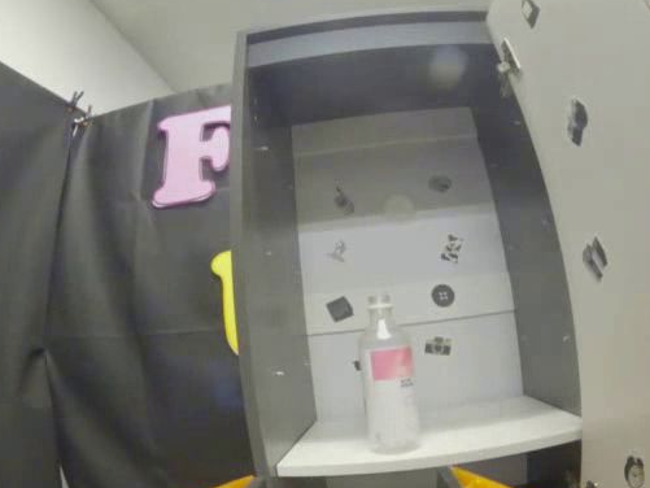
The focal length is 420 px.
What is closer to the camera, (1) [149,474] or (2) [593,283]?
(2) [593,283]

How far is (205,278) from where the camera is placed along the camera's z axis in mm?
973

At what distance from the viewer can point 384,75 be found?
656 mm

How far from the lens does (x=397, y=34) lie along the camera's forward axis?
557 millimetres

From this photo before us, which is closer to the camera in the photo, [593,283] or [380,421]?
[593,283]

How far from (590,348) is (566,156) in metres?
0.235

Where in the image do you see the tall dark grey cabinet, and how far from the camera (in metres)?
(266, 316), 0.500 metres

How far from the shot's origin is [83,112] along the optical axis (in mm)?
1307

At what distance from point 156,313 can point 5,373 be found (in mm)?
460

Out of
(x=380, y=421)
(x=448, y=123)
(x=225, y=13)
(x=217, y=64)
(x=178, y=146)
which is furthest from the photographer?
(x=217, y=64)

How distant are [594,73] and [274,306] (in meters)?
0.486

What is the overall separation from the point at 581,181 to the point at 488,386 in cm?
45.1

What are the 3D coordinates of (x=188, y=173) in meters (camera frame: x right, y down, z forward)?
(-0.380, -0.226, 1.099)

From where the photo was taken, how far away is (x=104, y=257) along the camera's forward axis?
1023 mm

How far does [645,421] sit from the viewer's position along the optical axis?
0.239m

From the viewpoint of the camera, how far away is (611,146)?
290 mm

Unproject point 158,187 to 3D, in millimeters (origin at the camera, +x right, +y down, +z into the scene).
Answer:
(-469, -184, 1096)

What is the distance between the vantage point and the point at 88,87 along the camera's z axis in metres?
1.811
